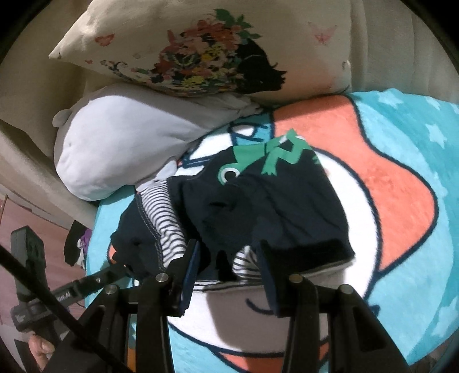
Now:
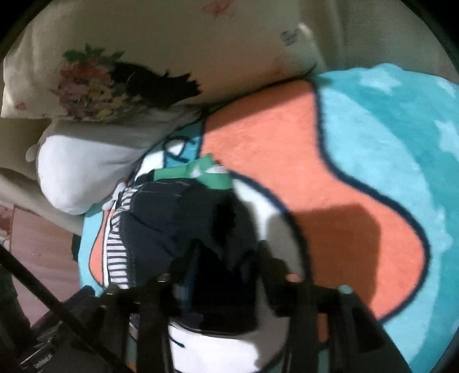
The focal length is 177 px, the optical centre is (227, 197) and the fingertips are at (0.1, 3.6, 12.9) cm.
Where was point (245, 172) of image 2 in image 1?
[320, 146]
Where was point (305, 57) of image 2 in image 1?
[345, 79]
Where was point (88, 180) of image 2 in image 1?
[139, 150]
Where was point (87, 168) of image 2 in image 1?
[145, 136]
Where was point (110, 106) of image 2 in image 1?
[209, 74]
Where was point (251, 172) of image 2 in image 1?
[324, 146]
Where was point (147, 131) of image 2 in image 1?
[216, 113]
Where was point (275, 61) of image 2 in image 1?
[332, 79]
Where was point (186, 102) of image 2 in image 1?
[259, 95]
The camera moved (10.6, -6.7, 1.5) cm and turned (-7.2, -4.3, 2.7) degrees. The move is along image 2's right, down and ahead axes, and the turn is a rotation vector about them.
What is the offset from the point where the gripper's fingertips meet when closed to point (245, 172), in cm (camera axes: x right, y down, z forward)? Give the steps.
In image 1: (320, 146)
Lens distortion: too large to triangulate
Depth by eye ≈ 15.5 cm
Right of the camera = (x - centre x) · depth / focal length = (245 - 227) · 15.5 / 177 = 1.6 cm
Down from the camera = (y - centre y) · depth / focal length = (172 - 197) · 15.5 / 177 = -2.2 cm
Offset = (right, down, depth) - fingertips = (1.6, -2.2, 15.5) - (0.1, 3.6, 12.9) = (1.5, -5.8, 2.6) cm
Is that point where the fingertips would close? no
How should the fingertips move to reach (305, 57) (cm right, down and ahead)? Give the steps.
In image 1: (345, 79)
Lens distortion: too large to triangulate
Depth by eye ≈ 12.4 cm
Right of the camera ≈ 8.0 cm
Down from the camera ≈ -14.3 cm
Offset = (right, down, depth) - fingertips = (8.0, -14.3, 12.4) - (0.1, 3.6, 12.9) = (7.9, -17.9, -0.5) cm
Is that point where the fingertips would close? no
